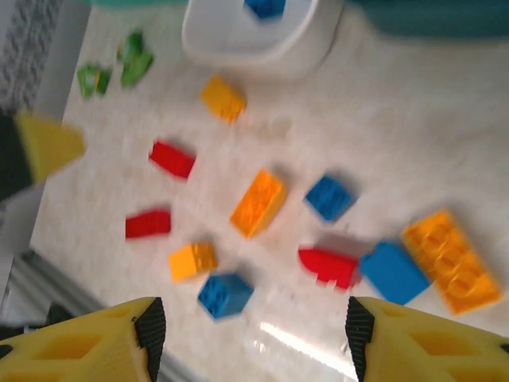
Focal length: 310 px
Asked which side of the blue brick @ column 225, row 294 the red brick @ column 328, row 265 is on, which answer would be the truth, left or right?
right
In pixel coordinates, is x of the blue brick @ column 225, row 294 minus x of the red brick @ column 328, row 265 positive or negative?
negative
